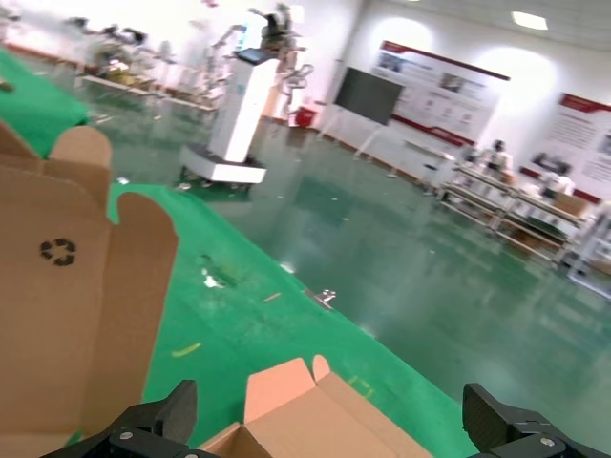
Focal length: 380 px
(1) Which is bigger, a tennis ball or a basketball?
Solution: A basketball
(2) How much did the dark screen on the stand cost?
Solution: The photo can't tell us what the screen cost.
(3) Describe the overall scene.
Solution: A gripper is held over a covered table with open cardboard boxes on it. Beyond the table is a large room with a shiny floor, a white wheeled robot, a dark screen on a stand and posters on the wall. Some workbenches stand along the far side.
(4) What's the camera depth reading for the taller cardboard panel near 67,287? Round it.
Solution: about 0.3 m
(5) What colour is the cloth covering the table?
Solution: Bright green
